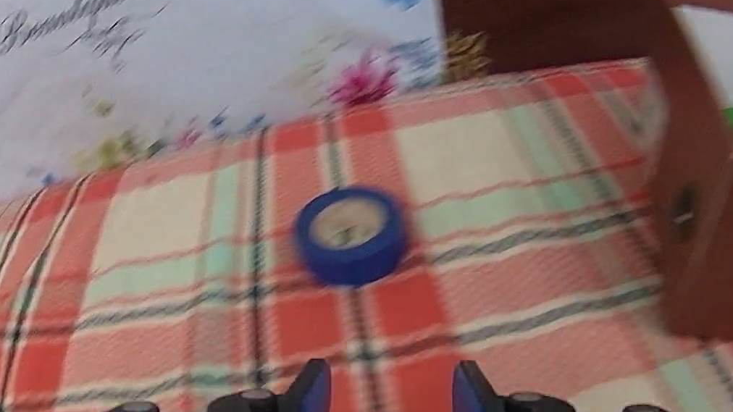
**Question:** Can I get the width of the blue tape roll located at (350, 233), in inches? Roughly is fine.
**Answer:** ~2in.

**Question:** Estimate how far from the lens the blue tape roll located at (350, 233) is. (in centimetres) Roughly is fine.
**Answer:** ~26cm.

